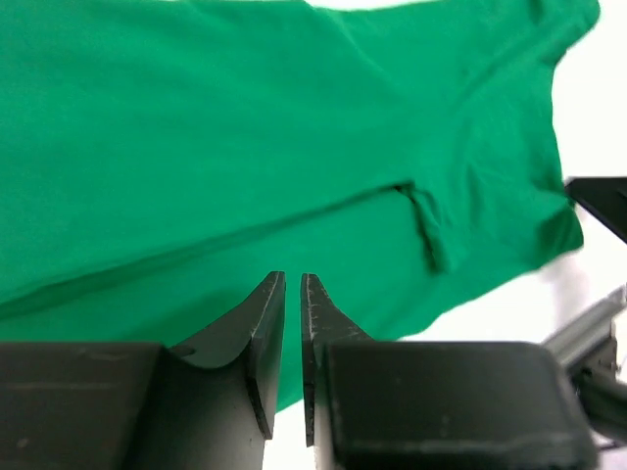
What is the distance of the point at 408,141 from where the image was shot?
0.236m

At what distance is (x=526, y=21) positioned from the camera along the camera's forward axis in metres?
0.290

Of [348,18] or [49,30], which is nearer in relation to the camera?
[49,30]

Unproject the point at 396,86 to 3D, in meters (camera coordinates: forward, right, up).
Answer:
(0.223, 0.053, 0.089)

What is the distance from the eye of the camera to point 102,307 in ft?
0.540

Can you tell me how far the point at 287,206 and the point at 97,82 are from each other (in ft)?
0.323

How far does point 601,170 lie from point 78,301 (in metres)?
0.491

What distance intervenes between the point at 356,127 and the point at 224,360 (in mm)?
174

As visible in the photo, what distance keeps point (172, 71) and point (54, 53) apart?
4.2 centimetres

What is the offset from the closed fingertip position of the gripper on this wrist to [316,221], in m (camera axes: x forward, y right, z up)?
(0.067, 0.011, 0.026)

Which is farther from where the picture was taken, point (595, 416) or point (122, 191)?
point (595, 416)

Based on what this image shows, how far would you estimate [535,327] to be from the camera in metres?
0.374

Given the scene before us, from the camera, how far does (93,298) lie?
16.3 centimetres

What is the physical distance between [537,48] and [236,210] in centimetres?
28.0

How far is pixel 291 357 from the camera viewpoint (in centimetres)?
21.1

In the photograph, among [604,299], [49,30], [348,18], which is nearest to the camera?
[49,30]

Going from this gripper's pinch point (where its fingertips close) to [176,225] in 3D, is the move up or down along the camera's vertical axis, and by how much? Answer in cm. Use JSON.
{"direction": "up", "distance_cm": 2.3}

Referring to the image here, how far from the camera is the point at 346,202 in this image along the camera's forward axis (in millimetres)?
224

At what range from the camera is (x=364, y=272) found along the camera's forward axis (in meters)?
0.237

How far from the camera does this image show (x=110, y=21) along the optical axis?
0.145 metres

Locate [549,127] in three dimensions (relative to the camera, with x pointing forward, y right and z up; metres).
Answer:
(0.322, 0.206, 0.094)

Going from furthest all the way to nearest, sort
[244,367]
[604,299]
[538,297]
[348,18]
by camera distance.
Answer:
[604,299], [538,297], [348,18], [244,367]

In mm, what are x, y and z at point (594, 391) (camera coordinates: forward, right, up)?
(401, 304, -161)

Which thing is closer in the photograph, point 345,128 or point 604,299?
point 345,128

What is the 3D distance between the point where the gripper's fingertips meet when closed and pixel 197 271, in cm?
5.8

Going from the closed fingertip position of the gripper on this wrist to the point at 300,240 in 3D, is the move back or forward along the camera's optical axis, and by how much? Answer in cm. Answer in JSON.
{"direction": "forward", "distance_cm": 6.3}

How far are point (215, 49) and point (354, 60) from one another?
0.073 m
